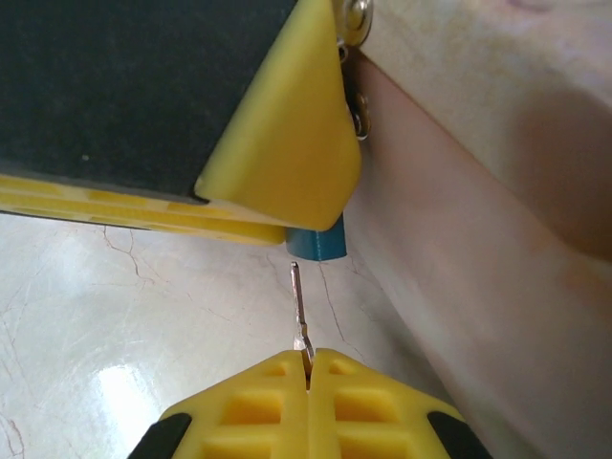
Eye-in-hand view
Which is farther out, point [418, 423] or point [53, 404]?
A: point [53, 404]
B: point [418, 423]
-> A: point [53, 404]
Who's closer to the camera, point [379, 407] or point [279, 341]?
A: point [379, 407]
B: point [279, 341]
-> A: point [379, 407]
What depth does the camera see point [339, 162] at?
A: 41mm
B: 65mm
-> B: 65mm
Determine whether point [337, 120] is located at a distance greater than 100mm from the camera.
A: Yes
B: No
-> B: No
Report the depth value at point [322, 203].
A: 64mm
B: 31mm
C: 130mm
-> A: 64mm
